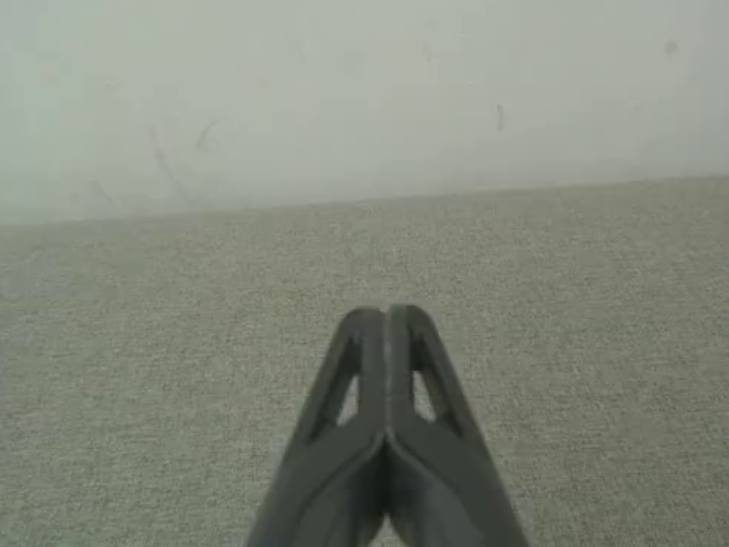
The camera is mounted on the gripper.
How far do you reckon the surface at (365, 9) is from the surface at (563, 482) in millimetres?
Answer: 315
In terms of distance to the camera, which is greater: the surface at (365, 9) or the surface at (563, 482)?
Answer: surface at (365, 9)
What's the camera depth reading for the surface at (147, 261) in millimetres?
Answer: 410
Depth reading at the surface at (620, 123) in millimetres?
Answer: 513
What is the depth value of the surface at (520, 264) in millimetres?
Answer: 360
